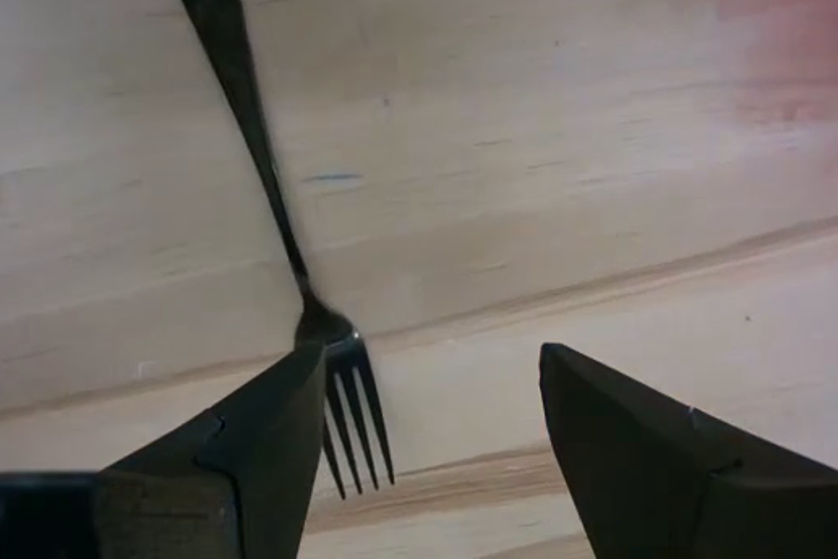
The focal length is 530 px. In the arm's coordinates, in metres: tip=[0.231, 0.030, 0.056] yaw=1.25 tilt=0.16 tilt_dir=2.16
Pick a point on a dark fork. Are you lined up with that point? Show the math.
Dark fork: at (214, 8)
Spot straight below the gripper: (398, 286)
Error right in the image: about -0.053 m
Error up in the image: about 0.084 m
Image right, in the arm's axes = (cos(yaw), sin(yaw)) = (cos(1.25), sin(1.25)) = (0.315, 0.949)
Image up, in the arm's axes = (-sin(yaw), cos(yaw)) = (-0.949, 0.315)
Move = error right * image right + error up * image up = -0.053 * (0.315, 0.949) + 0.084 * (-0.949, 0.315) = (-0.096, -0.024) m
Goal = tip + move = (0.231, 0.030) + (-0.096, -0.024) = (0.135, 0.006) m
Distance to move = sqrt((-0.096)^2 + (-0.024)^2) = 0.099 m
Lined up (within 0.02 m)? 0.099 >= 0.02, so no
